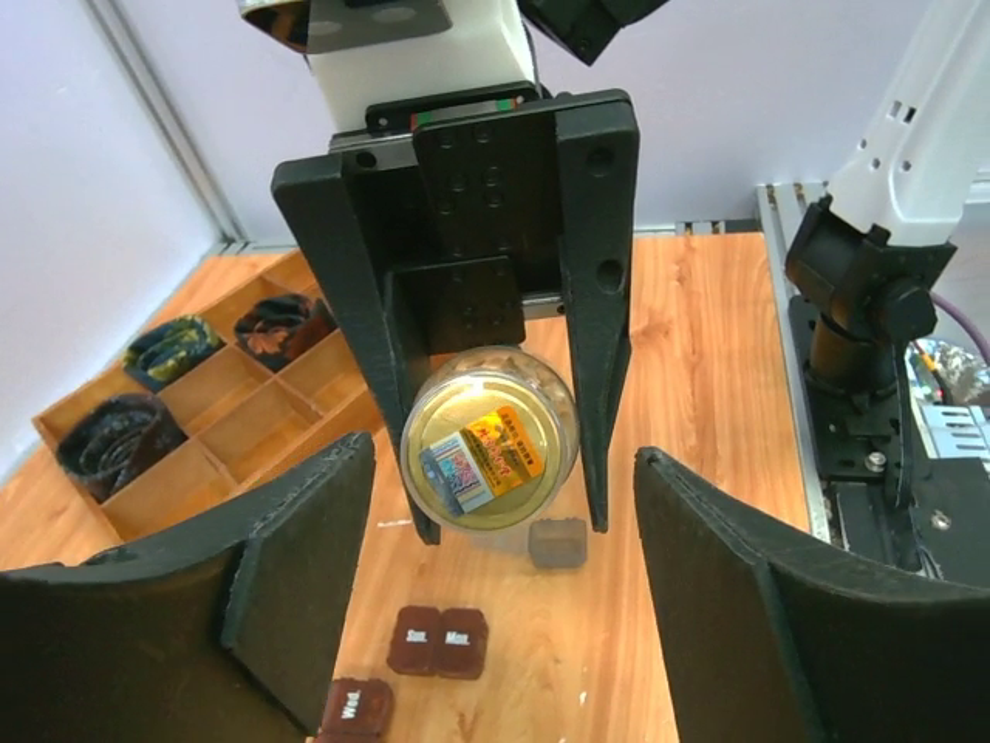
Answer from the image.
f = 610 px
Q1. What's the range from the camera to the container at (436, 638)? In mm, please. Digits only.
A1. 369

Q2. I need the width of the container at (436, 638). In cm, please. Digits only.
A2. 3.7

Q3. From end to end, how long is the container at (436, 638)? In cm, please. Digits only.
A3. 5.9

